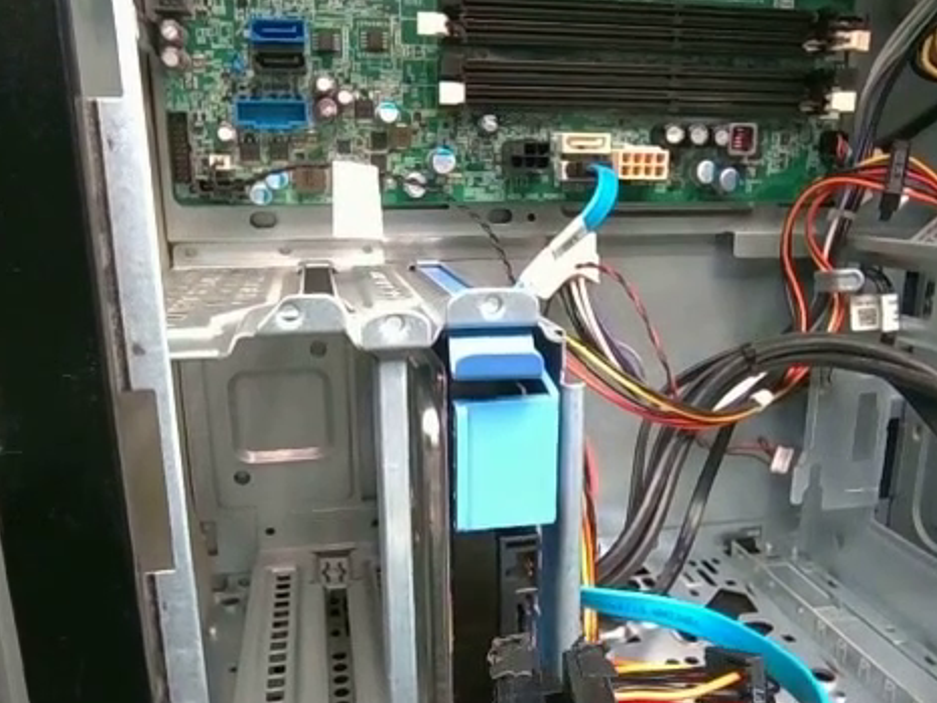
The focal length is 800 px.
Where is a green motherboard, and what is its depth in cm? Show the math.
Position in the image: (420, 37)
Endpoints: (158, 50), (831, 50)
Size in the image = 831 - 158 = 673 px
True size ≈ 23.5 cm
Distance from the camera = focal length × true size / size in the image = 800 × 23.5 / 673 = 27.9 cm
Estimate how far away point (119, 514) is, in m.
0.13
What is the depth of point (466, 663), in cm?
17.3
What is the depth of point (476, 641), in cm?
17.2
